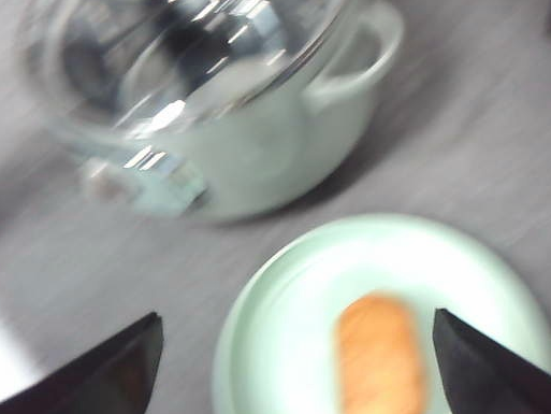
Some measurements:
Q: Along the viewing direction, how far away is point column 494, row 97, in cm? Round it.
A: 39cm
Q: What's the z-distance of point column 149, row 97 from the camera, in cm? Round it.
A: 43cm
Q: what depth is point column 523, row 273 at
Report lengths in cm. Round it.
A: 32cm
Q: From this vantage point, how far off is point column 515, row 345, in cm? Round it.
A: 29cm
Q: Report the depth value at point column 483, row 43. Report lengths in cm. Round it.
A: 42cm
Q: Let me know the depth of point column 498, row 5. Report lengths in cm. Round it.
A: 43cm
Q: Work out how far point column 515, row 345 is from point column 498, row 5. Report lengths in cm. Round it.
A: 31cm
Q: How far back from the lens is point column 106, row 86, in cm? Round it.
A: 41cm
